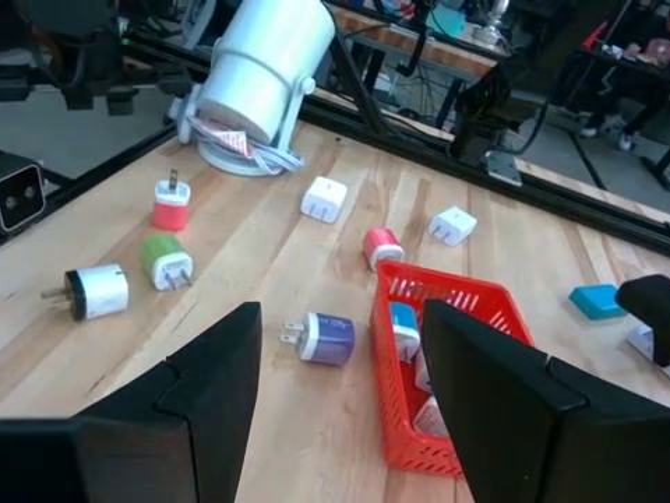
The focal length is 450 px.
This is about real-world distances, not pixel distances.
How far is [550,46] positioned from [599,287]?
284 millimetres

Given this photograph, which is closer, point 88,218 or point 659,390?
point 88,218

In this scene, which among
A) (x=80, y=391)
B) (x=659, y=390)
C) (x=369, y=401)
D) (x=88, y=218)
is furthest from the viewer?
(x=659, y=390)

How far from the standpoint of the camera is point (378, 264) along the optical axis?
1.161 feet

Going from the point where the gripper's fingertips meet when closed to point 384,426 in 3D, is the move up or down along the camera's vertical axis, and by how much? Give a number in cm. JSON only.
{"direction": "down", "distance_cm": 9.7}

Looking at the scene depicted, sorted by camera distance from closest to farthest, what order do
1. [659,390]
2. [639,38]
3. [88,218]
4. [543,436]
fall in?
1. [543,436]
2. [88,218]
3. [659,390]
4. [639,38]

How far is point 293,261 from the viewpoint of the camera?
1.378 feet

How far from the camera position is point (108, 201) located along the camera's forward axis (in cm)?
40.7

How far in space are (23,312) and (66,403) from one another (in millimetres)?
79

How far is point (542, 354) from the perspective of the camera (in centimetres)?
7.8

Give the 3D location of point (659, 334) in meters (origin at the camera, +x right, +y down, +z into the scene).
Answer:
(0.255, 0.065, 0.371)

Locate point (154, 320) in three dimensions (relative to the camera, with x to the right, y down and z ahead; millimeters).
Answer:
(-130, 50, 321)

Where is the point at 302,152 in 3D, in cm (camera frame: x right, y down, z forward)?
(-4.5, -13.1, 60.4)

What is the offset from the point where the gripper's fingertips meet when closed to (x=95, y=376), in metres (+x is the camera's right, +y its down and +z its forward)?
(-0.154, 0.060, 0.165)

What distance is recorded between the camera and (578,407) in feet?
0.200

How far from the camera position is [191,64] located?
69.6 centimetres

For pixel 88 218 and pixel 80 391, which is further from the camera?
pixel 88 218

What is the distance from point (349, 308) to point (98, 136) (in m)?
2.044

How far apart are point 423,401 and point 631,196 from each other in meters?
3.469

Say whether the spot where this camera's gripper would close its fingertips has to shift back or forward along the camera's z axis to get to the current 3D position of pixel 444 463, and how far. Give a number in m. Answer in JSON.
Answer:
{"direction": "forward", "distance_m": 0.168}

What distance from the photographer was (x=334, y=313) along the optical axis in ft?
1.255

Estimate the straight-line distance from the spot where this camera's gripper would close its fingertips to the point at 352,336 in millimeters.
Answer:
222

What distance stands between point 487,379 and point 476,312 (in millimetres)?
327

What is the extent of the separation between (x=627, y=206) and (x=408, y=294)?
0.570 metres

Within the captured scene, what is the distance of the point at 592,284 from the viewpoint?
548 millimetres

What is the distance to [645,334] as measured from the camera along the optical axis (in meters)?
0.466

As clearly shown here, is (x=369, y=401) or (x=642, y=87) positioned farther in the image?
(x=642, y=87)
